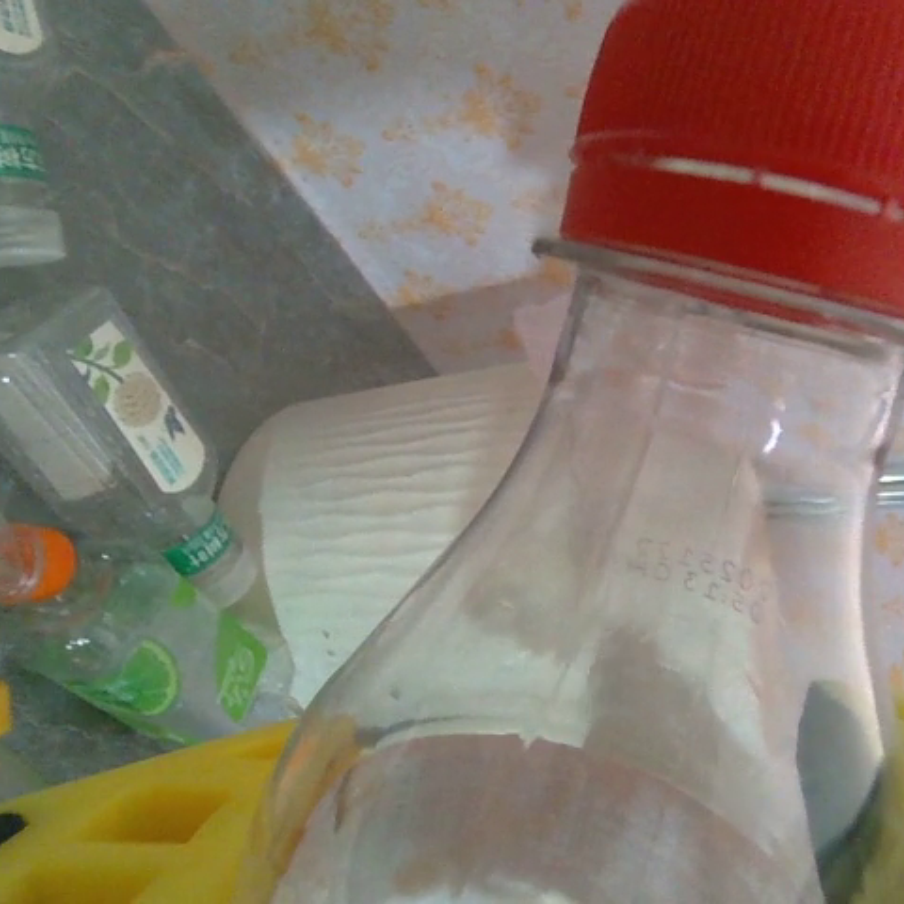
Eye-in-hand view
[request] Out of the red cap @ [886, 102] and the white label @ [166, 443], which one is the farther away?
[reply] The white label
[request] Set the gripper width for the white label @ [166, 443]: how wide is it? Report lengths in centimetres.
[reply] Around 2.6 cm
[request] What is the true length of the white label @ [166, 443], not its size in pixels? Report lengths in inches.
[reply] Around 3.0 in
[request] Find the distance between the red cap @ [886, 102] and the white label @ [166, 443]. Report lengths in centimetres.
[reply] Around 33.1 cm
